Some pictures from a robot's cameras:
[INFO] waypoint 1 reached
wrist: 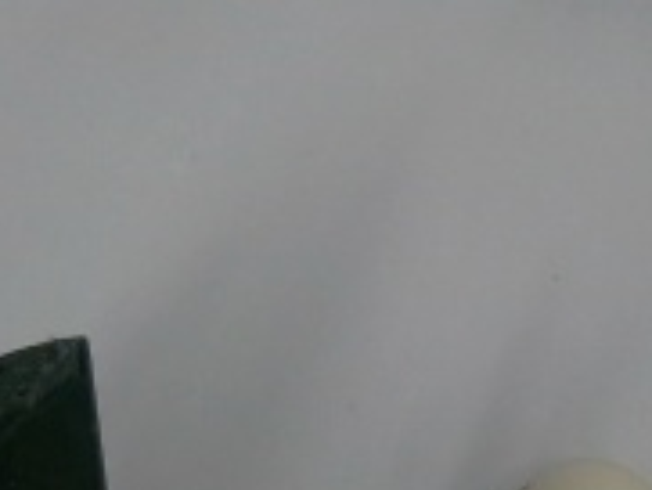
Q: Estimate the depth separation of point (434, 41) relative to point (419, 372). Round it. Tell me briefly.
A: Roughly 7 cm.
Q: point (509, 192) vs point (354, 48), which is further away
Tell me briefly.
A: It's point (354, 48).
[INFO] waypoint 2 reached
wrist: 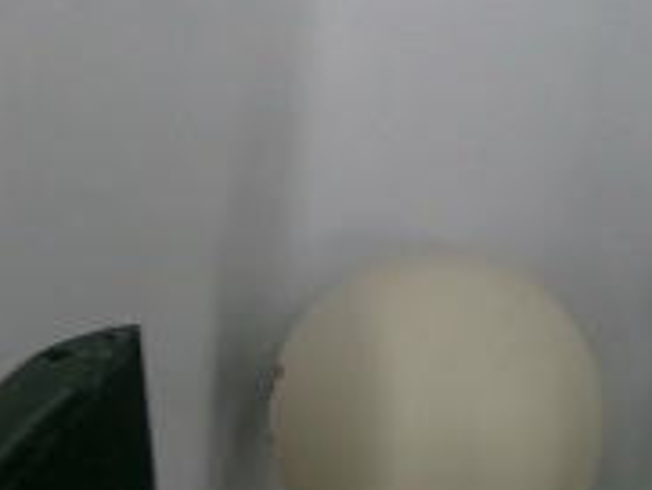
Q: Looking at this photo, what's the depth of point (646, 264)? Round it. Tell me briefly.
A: I'd estimate 11 cm.
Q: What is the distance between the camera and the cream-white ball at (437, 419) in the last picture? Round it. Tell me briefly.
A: It's about 8 cm away.
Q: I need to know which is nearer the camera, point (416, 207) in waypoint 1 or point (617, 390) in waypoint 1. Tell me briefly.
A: That would be point (617, 390) in waypoint 1.
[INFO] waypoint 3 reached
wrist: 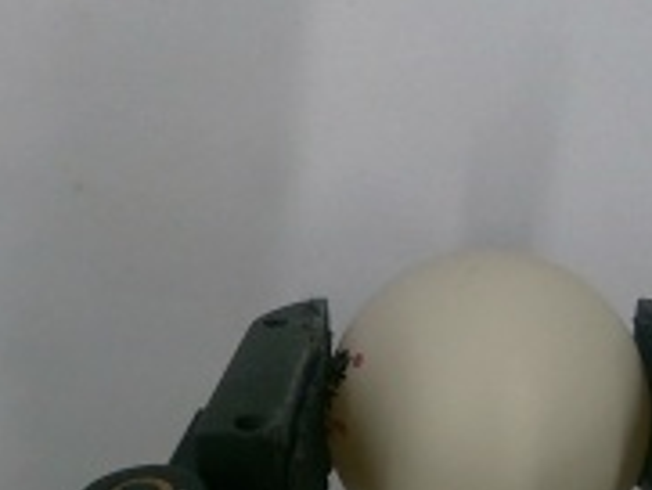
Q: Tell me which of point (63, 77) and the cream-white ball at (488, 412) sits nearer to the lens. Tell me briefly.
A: Pretty sure it's the cream-white ball at (488, 412).
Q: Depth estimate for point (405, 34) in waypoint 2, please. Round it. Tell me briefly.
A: Roughly 11 cm.
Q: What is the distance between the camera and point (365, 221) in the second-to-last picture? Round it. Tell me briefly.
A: The camera is 12 cm from point (365, 221) in the second-to-last picture.
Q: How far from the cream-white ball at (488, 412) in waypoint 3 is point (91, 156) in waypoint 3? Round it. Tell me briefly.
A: Just about 11 cm.
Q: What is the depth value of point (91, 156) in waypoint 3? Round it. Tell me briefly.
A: Close to 16 cm.
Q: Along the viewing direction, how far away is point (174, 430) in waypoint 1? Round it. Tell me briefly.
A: 23 cm or so.
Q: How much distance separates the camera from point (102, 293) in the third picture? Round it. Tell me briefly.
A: Somewhere near 16 cm.
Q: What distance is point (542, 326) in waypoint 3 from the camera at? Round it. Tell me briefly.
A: 8 cm, roughly.
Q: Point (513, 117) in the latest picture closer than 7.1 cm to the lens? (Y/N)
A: N
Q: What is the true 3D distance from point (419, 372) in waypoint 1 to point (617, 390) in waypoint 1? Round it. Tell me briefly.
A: 6 cm
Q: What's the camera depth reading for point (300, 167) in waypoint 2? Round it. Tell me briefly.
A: About 12 cm from the camera.
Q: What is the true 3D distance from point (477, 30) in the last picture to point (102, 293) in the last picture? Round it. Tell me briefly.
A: Approximately 9 cm.
